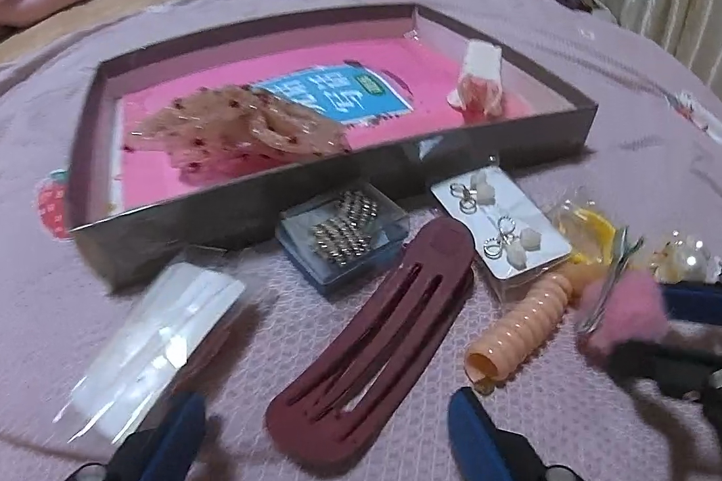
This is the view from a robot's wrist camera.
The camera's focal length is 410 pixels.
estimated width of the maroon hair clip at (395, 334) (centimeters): 3
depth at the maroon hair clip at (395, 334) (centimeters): 14
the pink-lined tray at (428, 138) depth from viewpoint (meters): 0.16
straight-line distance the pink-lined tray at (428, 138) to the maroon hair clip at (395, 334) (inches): 3
